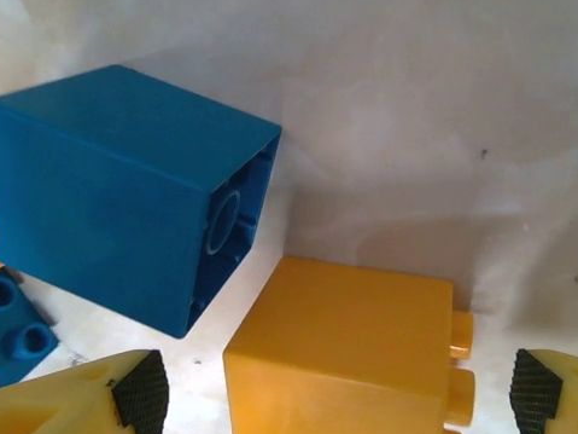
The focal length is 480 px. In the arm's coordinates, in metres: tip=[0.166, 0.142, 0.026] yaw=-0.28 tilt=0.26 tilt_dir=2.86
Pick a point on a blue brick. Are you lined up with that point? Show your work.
Blue brick: pixel (121, 213)
Spot straight below the gripper: (341, 373)
Error right in the picture ≈ -0.031 m
Error up in the picture ≈ 0.038 m
Picture right, in the arm's axes = (cos(yaw), sin(yaw)) = (cos(-0.28), sin(-0.28)) = (0.961, -0.276)
Picture up, in the arm's axes = (-sin(yaw), cos(yaw)) = (0.276, 0.961)
Move = error right × picture right + error up × picture up = -0.031 × (0.961, -0.276) + 0.038 × (0.276, 0.961) = (-0.019, 0.045) m
Target = tip + move = (0.166, 0.142) + (-0.019, 0.045) = (0.147, 0.187) m
Length of the move = √((-0.019)² + 0.045²) = 0.049 m
Lined up (within 0.02 m)? 0.049 ≥ 0.02, so no
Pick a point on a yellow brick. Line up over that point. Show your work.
Yellow brick: pixel (344, 376)
Spot straight below the gripper: (341, 373)
Error right in the picture ≈ 0.004 m
Error up in the picture ≈ 0.012 m
Picture right, in the arm's axes = (cos(yaw), sin(yaw)) = (cos(-0.28), sin(-0.28)) = (0.961, -0.276)
Picture up, in the arm's axes = (-sin(yaw), cos(yaw)) = (0.276, 0.961)
Move = error right × picture right + error up × picture up = 0.004 × (0.961, -0.276) + 0.012 × (0.276, 0.961) = (0.007, 0.010) m
Target = tip + move = (0.166, 0.142) + (0.007, 0.010) = (0.173, 0.152) m
Length of the move = √(0.007² + 0.010²) = 0.012 m
Lined up before moving (within 0.02 m)? 0.012 < 0.02, so yes
